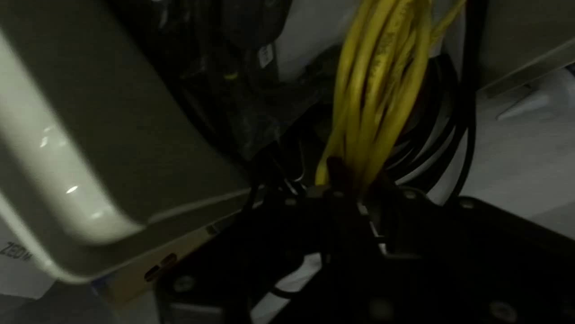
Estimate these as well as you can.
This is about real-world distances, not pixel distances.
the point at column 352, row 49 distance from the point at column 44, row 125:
12 cm
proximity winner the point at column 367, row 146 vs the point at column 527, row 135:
the point at column 367, row 146
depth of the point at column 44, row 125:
10 cm
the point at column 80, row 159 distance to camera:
10 cm
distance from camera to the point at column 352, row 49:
15 cm
